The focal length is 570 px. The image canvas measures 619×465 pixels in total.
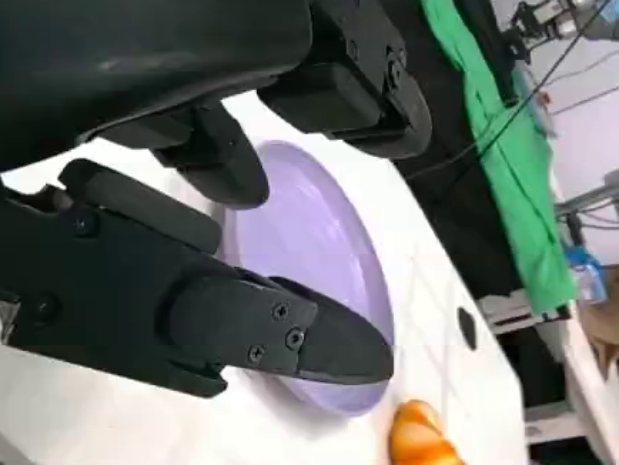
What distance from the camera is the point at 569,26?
47.68 inches

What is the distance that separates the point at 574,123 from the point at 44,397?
2284 millimetres

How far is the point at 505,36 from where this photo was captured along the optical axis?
1.270 metres

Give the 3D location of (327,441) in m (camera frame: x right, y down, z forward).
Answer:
(0.012, 0.137, 0.372)

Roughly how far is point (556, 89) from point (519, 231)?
1446mm

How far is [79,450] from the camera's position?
8.84 inches

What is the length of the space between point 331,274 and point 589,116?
2027 mm

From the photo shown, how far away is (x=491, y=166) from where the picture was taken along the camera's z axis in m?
0.889

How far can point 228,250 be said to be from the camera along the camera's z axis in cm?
32.0

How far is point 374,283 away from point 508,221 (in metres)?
0.521

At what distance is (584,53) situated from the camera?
6.613 ft

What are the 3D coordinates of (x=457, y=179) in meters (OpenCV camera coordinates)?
(0.241, -0.088, 0.911)

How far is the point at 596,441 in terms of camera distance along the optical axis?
1.173 metres

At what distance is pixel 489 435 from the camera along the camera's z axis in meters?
0.661

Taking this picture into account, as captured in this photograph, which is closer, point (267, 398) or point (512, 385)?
point (267, 398)

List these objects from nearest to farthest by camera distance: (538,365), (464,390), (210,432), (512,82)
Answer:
(210,432)
(464,390)
(512,82)
(538,365)

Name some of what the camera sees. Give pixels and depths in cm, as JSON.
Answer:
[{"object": "lavender plate", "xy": [317, 240], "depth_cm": 45.0}]

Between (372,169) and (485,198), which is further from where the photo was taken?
(485,198)
